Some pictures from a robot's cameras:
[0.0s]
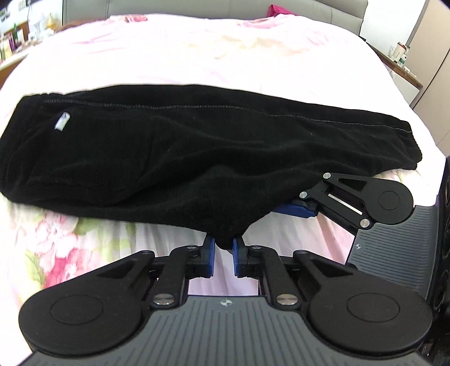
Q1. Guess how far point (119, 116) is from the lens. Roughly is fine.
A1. It's 26cm away.

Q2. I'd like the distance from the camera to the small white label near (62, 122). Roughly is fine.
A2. About 21cm.

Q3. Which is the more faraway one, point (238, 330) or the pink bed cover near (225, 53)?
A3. The pink bed cover near (225, 53).

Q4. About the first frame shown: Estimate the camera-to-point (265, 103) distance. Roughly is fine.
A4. Approximately 36cm.

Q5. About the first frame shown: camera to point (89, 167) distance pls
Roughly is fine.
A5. Its depth is about 21cm.

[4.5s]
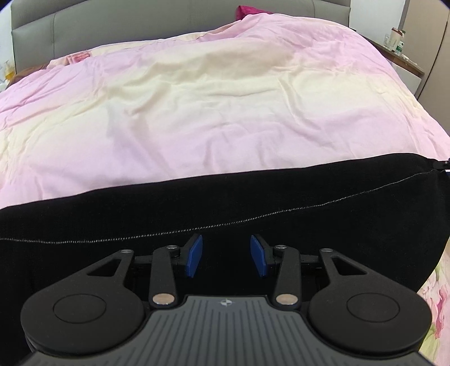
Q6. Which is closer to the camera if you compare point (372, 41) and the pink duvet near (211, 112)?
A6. Going with the pink duvet near (211, 112).

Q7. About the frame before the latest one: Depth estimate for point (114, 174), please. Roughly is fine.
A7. Roughly 22cm from the viewpoint.

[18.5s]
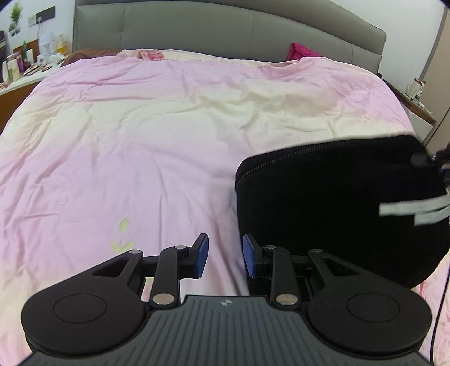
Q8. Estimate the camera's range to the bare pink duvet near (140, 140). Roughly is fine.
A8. Maybe 39cm.

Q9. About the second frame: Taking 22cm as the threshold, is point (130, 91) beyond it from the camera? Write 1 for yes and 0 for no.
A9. 1

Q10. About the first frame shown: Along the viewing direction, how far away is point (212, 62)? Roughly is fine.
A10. Looks like 42cm.

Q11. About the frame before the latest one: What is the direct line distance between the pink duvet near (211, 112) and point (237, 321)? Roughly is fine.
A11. It comes to 32cm.

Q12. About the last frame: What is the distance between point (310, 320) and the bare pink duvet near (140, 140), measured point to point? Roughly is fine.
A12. It comes to 41cm.

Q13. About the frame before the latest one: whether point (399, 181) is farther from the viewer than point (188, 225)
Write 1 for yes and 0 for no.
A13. 1

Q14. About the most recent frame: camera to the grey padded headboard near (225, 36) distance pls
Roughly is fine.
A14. That's 80cm.

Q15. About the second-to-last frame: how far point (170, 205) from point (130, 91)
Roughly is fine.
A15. My estimate is 25cm.

